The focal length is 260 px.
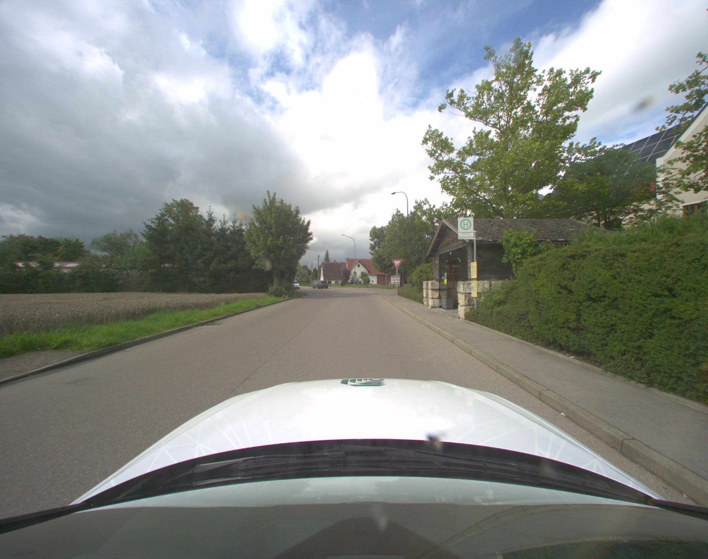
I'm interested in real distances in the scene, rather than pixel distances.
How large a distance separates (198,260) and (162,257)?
3.75 meters

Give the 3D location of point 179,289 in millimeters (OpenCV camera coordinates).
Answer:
(-17845, 1125, 26330)

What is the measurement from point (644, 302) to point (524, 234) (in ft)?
18.6

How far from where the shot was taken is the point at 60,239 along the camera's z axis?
215 ft

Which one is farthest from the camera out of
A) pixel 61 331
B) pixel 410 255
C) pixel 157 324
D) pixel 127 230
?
pixel 127 230

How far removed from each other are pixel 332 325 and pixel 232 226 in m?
23.6

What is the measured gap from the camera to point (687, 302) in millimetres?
2685

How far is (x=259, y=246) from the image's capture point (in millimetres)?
24250

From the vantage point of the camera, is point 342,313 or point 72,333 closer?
point 72,333

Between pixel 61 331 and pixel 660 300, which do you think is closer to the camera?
pixel 660 300

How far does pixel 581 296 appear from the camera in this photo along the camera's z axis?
393 centimetres

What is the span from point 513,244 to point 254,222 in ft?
72.8

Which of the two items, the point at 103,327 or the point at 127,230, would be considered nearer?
the point at 103,327

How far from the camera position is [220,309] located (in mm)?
12733

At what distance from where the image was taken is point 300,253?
25.0 meters

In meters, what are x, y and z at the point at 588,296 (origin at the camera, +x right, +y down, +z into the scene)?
(3.34, 0.27, 3.85)

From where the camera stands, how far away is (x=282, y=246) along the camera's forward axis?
22.9 metres

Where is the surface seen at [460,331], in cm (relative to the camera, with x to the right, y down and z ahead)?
(265, 138, 688)

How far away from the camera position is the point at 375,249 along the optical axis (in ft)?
134

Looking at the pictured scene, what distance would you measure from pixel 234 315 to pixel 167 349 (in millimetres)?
6150

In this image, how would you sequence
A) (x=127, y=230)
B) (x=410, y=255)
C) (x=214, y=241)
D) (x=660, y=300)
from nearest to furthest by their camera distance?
(x=660, y=300) < (x=410, y=255) < (x=214, y=241) < (x=127, y=230)

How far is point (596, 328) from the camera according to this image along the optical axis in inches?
148

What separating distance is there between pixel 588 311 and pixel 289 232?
22.9m
